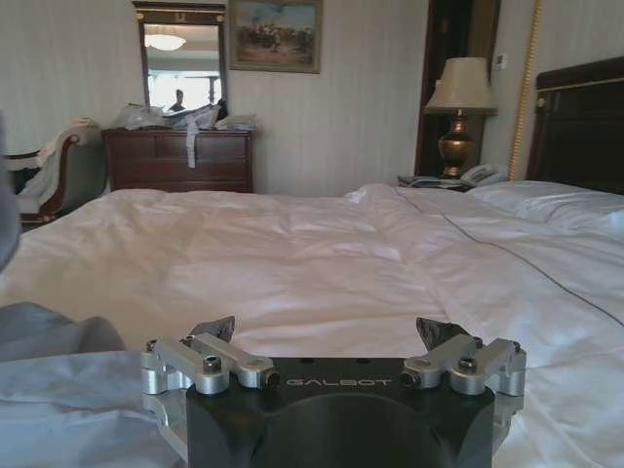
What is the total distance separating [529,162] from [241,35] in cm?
258.6

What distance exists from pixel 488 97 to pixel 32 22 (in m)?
3.603

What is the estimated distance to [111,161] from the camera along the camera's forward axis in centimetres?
305.0

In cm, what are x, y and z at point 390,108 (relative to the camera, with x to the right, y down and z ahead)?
(79.0, -121.9, 363.5)

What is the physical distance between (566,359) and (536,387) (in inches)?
2.85

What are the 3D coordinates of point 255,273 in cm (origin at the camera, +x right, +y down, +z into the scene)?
(-11.0, 7.9, 81.8)

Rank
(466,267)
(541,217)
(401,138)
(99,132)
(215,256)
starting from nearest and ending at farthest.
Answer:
(466,267), (215,256), (541,217), (99,132), (401,138)

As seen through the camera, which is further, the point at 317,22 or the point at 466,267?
the point at 317,22

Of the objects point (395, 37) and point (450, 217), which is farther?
point (395, 37)

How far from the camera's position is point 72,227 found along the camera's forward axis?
1.152 metres

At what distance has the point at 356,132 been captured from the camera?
12.033 ft

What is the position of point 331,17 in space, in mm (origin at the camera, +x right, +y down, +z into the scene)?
(208, -1948, 3367)

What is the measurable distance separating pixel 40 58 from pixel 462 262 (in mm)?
3900

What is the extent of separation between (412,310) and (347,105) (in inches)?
127.35

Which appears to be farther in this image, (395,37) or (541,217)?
(395,37)

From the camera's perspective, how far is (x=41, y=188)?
9.319ft

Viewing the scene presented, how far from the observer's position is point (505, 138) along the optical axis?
7.586 feet

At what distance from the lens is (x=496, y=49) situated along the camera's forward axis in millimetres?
2386

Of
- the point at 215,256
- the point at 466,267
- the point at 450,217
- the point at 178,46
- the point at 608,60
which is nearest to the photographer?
the point at 466,267

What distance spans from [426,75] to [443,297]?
334.9 cm

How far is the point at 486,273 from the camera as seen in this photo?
69.8 cm

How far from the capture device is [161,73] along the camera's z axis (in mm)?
3314

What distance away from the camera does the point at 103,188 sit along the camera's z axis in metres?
3.466
